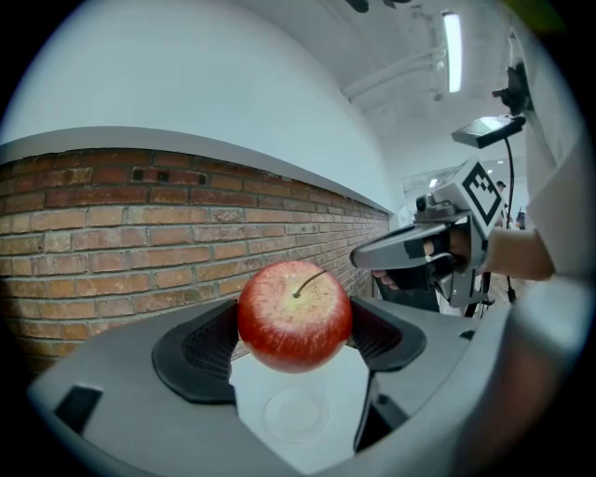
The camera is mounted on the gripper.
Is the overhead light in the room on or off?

The overhead light is on.

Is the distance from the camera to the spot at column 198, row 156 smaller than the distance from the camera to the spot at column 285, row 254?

yes

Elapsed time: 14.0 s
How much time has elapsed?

The elapsed time is 14.0 s.

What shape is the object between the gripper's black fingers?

Roughly round

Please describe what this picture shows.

A wide-angle view from a gripper shows a red apple between its black fingers, with a brick and white wall behind and another gripper device to the right.

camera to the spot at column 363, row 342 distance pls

It's about 6.4 cm away.

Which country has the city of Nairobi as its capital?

Nairobi is the capital of Kenya.

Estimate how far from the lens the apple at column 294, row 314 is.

The depth is 6.1 cm.

